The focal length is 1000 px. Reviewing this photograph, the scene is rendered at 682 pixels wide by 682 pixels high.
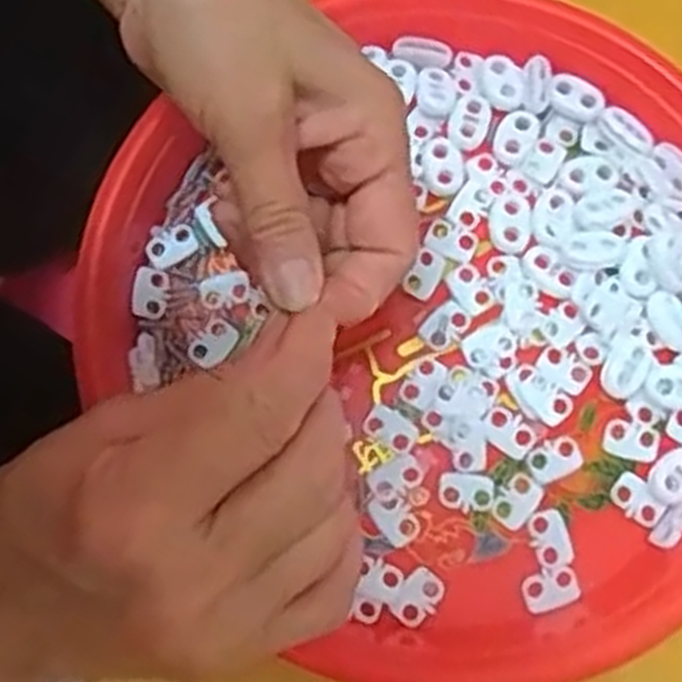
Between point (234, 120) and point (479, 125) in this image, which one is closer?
point (234, 120)

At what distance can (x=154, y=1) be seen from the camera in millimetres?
274

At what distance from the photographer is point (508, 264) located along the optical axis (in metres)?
0.36

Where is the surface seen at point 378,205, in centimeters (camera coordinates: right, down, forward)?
(1.1, -4.1, 29.7)

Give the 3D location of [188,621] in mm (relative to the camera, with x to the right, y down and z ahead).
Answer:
(-36, 65, 241)

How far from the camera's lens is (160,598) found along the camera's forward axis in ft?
0.77

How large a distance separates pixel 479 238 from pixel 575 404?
6.8cm

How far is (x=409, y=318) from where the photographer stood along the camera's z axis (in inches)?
14.25

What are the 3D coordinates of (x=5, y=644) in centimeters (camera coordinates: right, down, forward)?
(-8.4, 7.6, 25.4)

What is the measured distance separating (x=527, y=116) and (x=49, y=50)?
0.32 metres

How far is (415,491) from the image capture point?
0.35m

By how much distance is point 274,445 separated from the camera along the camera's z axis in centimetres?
24.8

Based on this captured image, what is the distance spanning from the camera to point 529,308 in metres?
0.36

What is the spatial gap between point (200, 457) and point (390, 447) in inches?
4.92

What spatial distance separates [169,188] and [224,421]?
5.75 inches

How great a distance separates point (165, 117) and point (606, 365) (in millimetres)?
176

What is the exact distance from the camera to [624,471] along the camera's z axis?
35.3 cm

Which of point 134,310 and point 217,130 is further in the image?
point 134,310

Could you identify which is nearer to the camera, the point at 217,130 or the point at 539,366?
the point at 217,130

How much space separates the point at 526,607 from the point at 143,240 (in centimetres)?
18.3

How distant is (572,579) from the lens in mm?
345
